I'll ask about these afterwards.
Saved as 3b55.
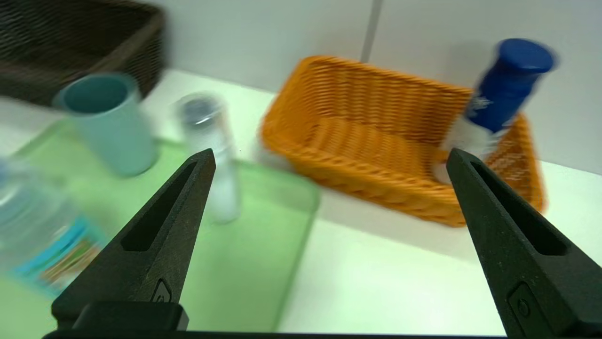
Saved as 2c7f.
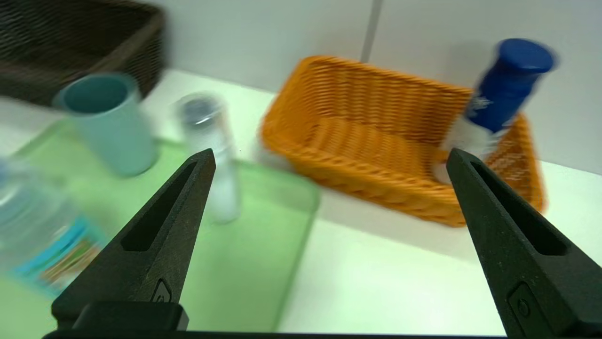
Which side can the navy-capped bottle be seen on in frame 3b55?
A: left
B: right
B
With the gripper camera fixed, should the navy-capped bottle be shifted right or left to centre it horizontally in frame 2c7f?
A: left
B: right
A
